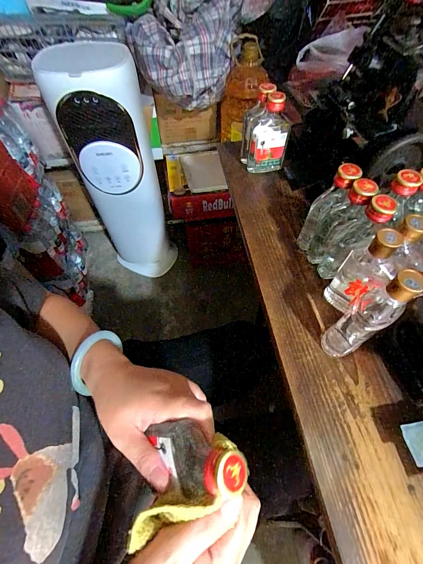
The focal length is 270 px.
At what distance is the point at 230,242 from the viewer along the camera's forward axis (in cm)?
116.2

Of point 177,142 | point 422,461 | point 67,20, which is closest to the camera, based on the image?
point 422,461

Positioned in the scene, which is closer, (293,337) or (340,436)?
(340,436)

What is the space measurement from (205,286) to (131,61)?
83.3 cm

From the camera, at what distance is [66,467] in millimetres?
245

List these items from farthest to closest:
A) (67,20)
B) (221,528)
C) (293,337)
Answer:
(67,20) → (293,337) → (221,528)

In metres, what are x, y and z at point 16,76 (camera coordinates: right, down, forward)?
(-0.620, -0.654, 0.861)

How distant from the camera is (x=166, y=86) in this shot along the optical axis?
79.2cm

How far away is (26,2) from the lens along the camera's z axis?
750 mm

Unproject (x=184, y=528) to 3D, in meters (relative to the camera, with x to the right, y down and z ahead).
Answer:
(-0.019, 0.174, 0.191)

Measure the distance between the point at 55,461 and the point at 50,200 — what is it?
3.426ft

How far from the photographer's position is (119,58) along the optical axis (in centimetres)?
72.4

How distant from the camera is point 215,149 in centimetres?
109.6

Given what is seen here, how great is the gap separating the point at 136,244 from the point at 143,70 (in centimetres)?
63.8

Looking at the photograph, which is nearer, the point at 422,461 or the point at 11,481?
the point at 11,481

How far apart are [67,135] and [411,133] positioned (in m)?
0.802

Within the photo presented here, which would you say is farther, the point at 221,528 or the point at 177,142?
the point at 177,142

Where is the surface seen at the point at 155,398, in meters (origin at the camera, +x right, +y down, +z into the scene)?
(-0.051, 0.105, 0.245)

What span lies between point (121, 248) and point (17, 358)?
3.482 ft

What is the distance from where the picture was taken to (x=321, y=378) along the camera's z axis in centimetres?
32.5

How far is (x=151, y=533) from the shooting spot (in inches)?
8.01

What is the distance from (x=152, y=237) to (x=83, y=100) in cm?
58.2

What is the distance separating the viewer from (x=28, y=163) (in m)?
0.901
